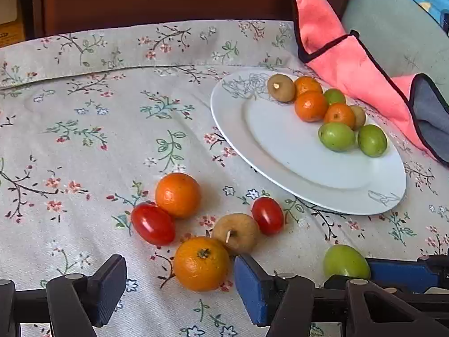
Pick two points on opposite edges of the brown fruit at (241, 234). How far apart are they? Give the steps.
Physical size ≈ 2.8 cm
Edge pixels: (221, 216), (255, 247)
Size in pixels = √((255 - 221)² + (247 - 216)²) = 46 px
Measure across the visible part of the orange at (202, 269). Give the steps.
Physical size ≈ 3.1 cm
Edge pixels: (202, 237), (202, 291)
Size in pixels = 291 - 237 = 54 px
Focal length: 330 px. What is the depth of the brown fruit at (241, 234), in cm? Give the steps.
Distance = focal length × physical size / size in pixels = 330 × 2.8 / 46 = 20.1 cm
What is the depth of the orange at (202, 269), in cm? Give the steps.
Distance = focal length × physical size / size in pixels = 330 × 3.1 / 54 = 18.9 cm
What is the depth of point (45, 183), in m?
0.22
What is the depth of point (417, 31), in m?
0.35
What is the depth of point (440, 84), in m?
0.34
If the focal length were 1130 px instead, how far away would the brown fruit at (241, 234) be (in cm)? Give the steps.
Distance = focal length × physical size / size in pixels = 1130 × 2.8 / 46 = 68.8 cm
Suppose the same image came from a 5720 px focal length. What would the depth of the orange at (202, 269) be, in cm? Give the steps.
Distance = focal length × physical size / size in pixels = 5720 × 3.1 / 54 = 328.4 cm
